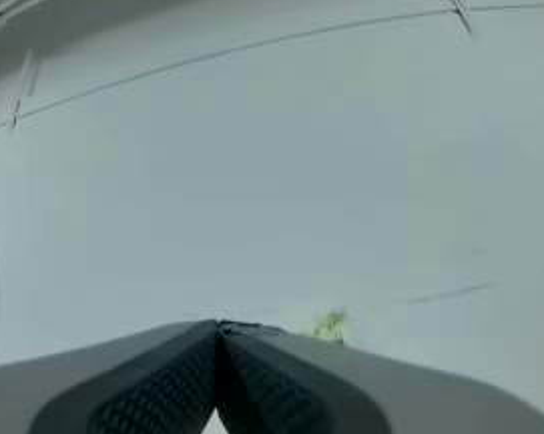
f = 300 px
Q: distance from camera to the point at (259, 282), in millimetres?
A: 1028 mm
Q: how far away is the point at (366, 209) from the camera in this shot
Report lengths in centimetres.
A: 102.8 cm
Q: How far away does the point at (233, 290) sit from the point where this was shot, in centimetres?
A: 103.6 cm
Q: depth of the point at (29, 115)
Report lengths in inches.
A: 58.5 in
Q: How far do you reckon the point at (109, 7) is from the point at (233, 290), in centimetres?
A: 208.0 cm
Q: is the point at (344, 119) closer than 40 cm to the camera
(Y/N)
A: N
